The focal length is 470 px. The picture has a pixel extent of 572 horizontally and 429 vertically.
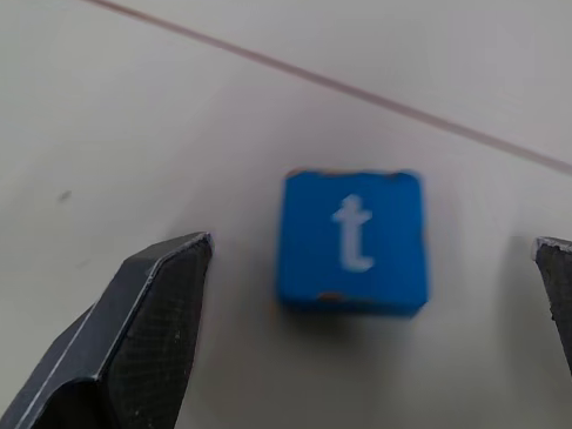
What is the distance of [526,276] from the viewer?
105 millimetres

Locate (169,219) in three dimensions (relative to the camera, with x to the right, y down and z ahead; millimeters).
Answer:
(-28, 1, 113)

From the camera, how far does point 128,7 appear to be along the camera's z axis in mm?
154

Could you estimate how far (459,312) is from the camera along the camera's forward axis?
10.1 centimetres

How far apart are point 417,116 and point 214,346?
83 mm

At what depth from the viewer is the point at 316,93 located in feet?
0.445

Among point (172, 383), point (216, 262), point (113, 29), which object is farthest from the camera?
point (113, 29)

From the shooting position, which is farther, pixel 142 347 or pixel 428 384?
pixel 428 384

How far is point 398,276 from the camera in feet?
0.295

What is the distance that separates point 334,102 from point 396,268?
0.201 feet

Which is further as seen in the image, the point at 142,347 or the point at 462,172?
the point at 462,172

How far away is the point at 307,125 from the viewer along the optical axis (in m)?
0.130

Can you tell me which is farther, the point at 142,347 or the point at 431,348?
the point at 431,348

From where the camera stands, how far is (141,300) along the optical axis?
6.8 cm

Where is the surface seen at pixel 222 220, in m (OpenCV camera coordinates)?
(-0.015, 0.001, 0.113)

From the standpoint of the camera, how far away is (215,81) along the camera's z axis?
5.46 inches

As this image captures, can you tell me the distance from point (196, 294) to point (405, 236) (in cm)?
4.3

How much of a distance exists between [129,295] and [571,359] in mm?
79

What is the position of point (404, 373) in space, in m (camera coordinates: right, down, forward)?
(0.024, 0.033, 0.095)

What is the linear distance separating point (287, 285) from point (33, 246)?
0.212 ft

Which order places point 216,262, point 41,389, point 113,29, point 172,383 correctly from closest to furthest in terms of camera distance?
point 41,389 < point 172,383 < point 216,262 < point 113,29

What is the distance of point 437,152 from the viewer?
4.86 inches

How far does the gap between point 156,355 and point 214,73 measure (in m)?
0.094
